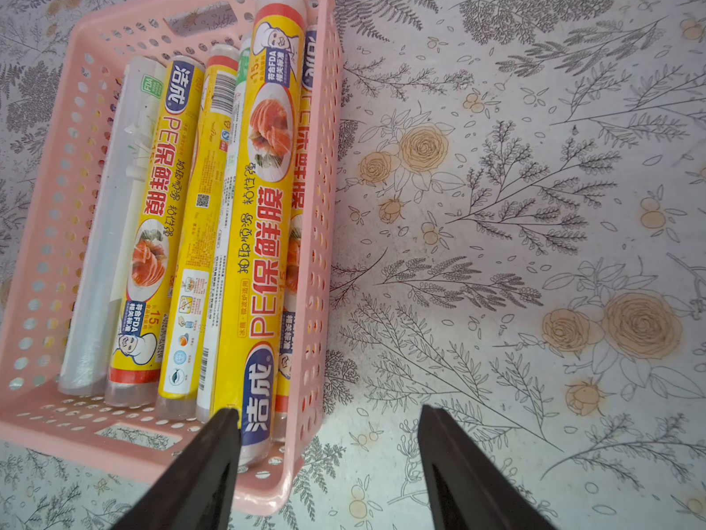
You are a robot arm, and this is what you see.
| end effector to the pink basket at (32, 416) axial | 9cm |
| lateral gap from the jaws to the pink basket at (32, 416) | Left 23cm |
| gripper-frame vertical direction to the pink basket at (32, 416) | Down |
